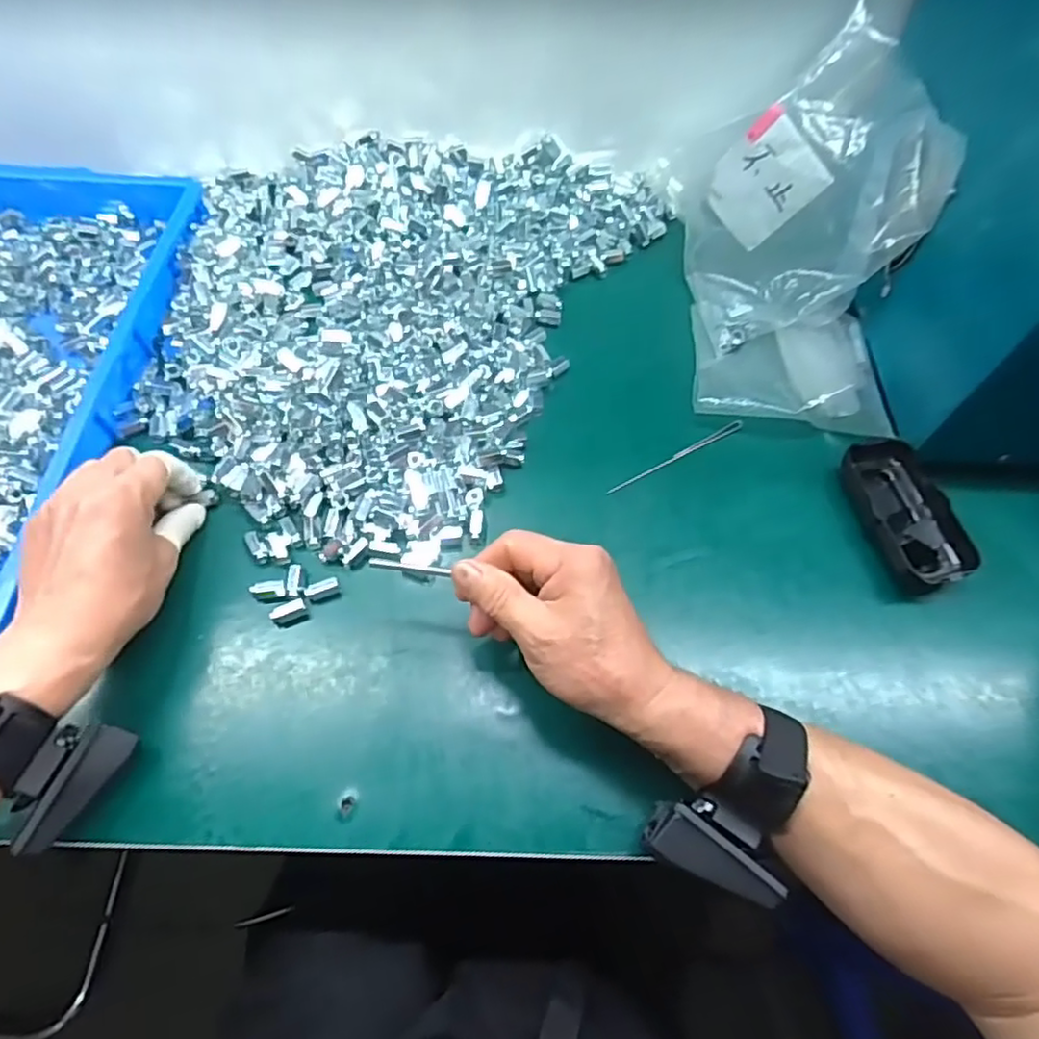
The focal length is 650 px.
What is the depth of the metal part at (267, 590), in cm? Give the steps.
Endpoints: (249, 592), (285, 586)
True size ≈ 2.4 cm
Apparent size = √((285 − 249)² + (592 − 586)²) = 36 px
Depth = focal length × true size / apparent size = 650 × 2.4 / 36 = 43.3 cm
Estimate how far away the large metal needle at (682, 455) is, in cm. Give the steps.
Endpoints: (611, 494), (742, 422)
True size ≈ 11.3 cm
Apparent size = √((742 − 611)² + (494 − 422)²) = 149 px
Depth = focal length × true size / apparent size = 650 × 11.3 / 149 = 49.3 cm
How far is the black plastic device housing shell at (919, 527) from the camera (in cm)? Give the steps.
Endpoints: (860, 443), (944, 587)
True size ≈ 11.7 cm
Apparent size = √((944 − 860)² + (587 − 443)²) = 167 px
Depth = focal length × true size / apparent size = 650 × 11.7 / 167 = 45.5 cm
